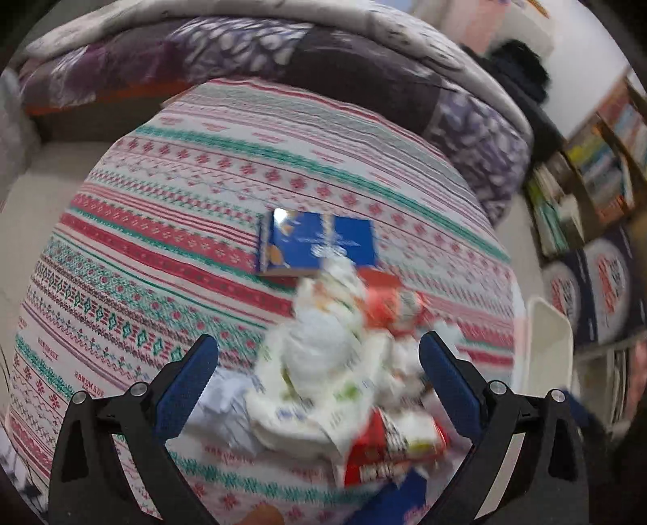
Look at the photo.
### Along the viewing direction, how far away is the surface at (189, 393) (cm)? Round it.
8 cm

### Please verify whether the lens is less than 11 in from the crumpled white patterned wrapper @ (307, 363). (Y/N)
Y

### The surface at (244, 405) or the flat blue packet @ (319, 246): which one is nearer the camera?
the surface at (244, 405)

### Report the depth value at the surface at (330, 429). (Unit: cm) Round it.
10 cm

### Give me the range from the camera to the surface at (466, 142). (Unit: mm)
354 mm

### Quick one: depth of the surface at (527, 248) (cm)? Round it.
75 cm

